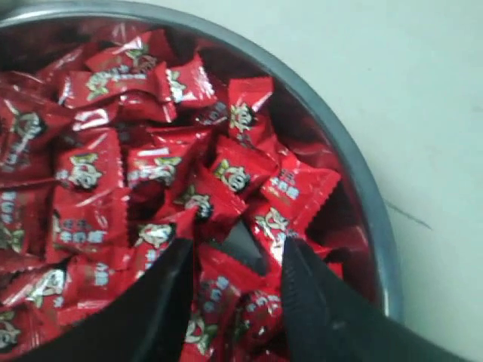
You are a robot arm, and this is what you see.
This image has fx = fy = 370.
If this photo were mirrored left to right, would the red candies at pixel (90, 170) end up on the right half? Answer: yes
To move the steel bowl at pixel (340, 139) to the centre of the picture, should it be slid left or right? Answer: left
